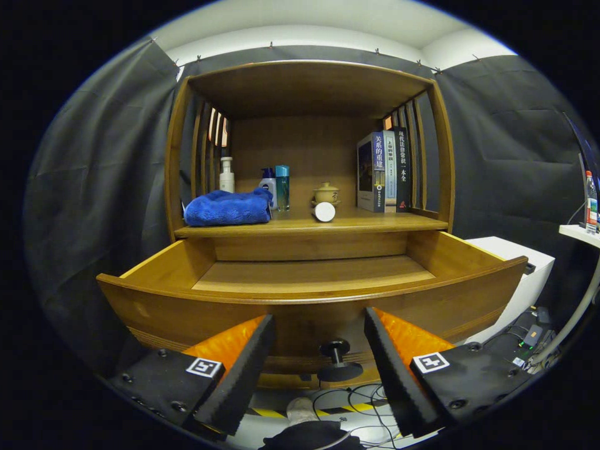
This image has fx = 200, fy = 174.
> Depth of the white pump bottle at x=227, y=175 from the viewer in m?
0.552
> From where the camera sits, does the small lidded pot at x=325, y=192 lie nearer than the folded blue towel at x=228, y=208? Return a boolean.
false
> How far back from the lens is point x=445, y=333 in m?
0.152
> How long would a straight line from the white pump bottle at x=227, y=175 to point x=212, y=255 be in m?
0.263
